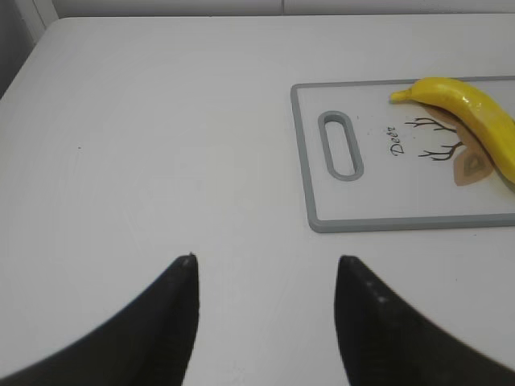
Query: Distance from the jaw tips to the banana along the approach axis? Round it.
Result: Approx. 34 centimeters.
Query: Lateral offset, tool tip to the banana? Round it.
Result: 25 centimeters to the right.
